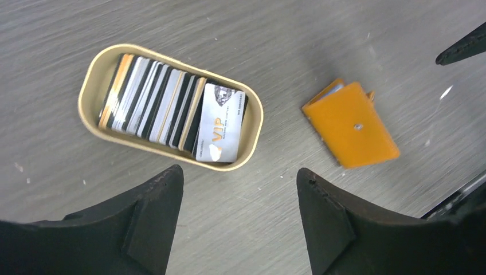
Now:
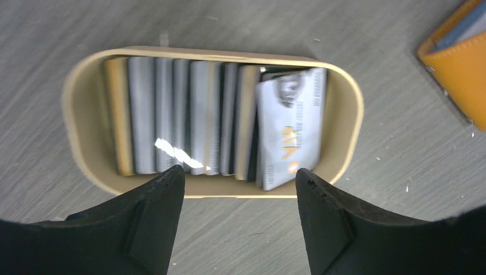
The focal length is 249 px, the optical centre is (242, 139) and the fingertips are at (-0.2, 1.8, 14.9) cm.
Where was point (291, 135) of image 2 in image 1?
[219, 125]
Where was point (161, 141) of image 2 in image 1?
[136, 110]
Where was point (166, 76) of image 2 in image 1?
[154, 72]
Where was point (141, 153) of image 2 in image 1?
[120, 115]
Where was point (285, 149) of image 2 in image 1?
[214, 134]
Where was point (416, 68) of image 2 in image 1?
[302, 118]
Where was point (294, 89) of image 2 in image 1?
[225, 96]
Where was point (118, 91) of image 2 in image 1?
[123, 73]
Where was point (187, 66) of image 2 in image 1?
[168, 70]
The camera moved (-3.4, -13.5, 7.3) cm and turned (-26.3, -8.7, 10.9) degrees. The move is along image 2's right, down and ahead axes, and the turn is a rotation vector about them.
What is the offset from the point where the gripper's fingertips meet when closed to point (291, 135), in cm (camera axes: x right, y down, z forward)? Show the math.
Match in image 1: (219, 125)
Lens distortion: small
Corrected for the turn = (219, 125) rotated by (26.3, 8.7, -10.9) degrees = (242, 1)
Parallax in y = 1 − 135 = -134 px
Pixels from centre = 1 − 139 = -138 px
Depth = (focal length × move down − pixels from centre × move ahead) ÷ parallax = (249 × (-13.5) − (-138) × 7.3) ÷ (-134) = (-3361.5 − (-1007.4)) ÷ (-134) = -2354.1 ÷ (-134) = 17.6 cm
Right of the camera = (x − centre x) × depth ÷ focal length = (291 − 242) × 17.6 ÷ 249 = 3.5 cm
Down from the camera = (y − centre y) × depth ÷ focal length = (135 − 139) × 17.6 ÷ 249 = -0.3 cm
From the fingertips = (right, down, depth) − fingertips = (3.5, -0.3, 17.6) − (-0.2, 1.8, 14.9) = (3.7, -2.1, 2.7) cm
Would closing now pinch that exact spot? no
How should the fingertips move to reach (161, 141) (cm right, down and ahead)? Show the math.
Match in image 1: (136, 110)
Lens distortion: small
Corrected for the turn = (136, 110) rotated by (26.3, 8.7, -10.9) degrees = (151, 5)
Parallax in y = 5 − 141 = -136 px
Pixels from centre = 5 − 139 = -134 px
Depth = (focal length × move down − pixels from centre × move ahead) ÷ parallax = (249 × (-13.5) − (-134) × 7.3) ÷ (-136) = (-3361.5 − (-978.2)) ÷ (-136) = -2383.3 ÷ (-136) = 17.5 cm
Right of the camera = (x − centre x) × depth ÷ focal length = (161 − 242) × 17.5 ÷ 249 = -5.7 cm
Down from the camera = (y − centre y) × depth ÷ focal length = (141 − 139) × 17.5 ÷ 249 = 0.1 cm
From the fingertips = (right, down, depth) − fingertips = (-5.7, 0.1, 17.5) − (-0.2, 1.8, 14.9) = (-5.5, -1.7, 2.6) cm
Would closing now pinch that exact spot? no
